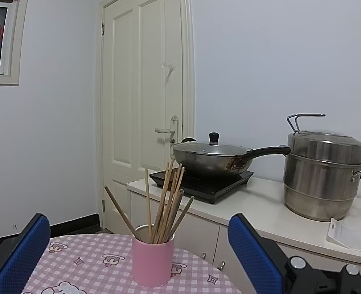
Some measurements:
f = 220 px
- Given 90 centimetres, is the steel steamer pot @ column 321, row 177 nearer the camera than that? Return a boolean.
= true
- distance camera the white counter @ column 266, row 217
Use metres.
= 0.582
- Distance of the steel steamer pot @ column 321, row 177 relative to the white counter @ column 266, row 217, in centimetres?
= 19.0
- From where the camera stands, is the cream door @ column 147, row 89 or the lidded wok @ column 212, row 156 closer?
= lidded wok
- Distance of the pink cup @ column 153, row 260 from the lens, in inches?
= 14.5
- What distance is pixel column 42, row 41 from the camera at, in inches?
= 52.6
